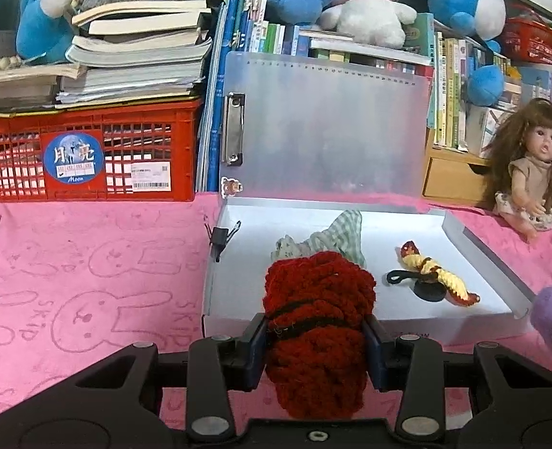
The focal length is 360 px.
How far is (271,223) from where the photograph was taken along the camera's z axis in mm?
446

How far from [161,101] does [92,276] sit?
249 millimetres

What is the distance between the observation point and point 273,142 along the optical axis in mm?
510

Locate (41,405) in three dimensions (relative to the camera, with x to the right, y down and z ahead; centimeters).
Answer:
(-5.2, 3.7, 5.8)

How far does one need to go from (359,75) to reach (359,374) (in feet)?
1.579

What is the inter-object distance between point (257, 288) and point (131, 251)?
15.6cm

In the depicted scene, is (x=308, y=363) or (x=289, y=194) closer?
(x=308, y=363)

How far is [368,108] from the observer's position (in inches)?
20.43

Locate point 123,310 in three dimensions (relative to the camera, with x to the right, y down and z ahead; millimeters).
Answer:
(-133, 72, 285)

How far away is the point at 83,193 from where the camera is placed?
0.498 meters

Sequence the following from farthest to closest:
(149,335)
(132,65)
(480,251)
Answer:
(132,65)
(480,251)
(149,335)

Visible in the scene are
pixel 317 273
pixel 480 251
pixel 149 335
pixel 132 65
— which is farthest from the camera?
pixel 132 65

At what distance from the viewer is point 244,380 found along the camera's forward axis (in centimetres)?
9.8

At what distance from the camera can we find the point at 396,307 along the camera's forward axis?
12.27 inches

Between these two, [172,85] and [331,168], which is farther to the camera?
[331,168]

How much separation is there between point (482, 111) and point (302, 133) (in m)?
0.353

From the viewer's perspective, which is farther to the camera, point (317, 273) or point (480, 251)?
point (480, 251)

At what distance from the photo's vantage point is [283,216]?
0.450 meters

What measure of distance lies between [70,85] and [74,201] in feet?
0.568

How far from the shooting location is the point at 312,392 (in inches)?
4.65

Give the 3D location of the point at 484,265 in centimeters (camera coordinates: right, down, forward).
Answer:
(24.1, 4.7, 36.5)

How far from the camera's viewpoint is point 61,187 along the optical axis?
49.0cm

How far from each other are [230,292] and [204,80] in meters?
0.327
